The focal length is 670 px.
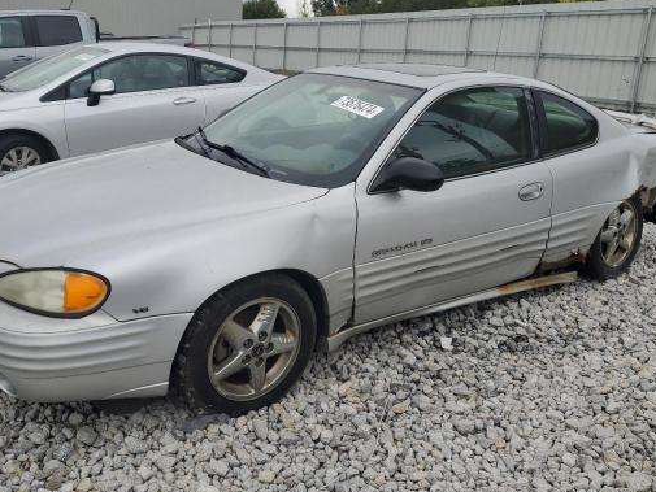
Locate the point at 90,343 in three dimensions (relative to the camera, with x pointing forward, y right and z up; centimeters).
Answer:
(245, -88, -36)

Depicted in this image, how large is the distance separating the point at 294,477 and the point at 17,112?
465cm

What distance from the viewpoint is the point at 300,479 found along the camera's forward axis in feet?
8.67

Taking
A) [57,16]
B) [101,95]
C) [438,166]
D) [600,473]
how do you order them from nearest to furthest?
[600,473] < [438,166] < [101,95] < [57,16]

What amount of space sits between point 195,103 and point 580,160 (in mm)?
3867

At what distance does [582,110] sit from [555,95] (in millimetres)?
279

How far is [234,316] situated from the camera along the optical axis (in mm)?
2799

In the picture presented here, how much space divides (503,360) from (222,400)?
1.58m

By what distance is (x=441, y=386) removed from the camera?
333 cm

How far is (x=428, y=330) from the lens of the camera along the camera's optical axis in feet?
12.5

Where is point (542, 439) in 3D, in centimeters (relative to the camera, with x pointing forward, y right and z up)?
(296, 94, -85)

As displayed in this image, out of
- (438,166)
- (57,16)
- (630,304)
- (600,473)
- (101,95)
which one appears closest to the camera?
(600,473)

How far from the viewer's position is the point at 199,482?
258 cm

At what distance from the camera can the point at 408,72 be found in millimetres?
3885

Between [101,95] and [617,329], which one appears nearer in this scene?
[617,329]

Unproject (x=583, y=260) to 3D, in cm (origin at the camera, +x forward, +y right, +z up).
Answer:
(441, 166, -9)

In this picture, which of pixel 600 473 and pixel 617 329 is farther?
pixel 617 329

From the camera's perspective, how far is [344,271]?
3053mm

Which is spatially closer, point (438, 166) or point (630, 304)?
point (438, 166)

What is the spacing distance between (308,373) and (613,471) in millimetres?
1411

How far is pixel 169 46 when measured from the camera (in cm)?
668

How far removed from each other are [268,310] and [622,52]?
13.5m

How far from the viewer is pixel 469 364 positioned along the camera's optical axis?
3538 millimetres
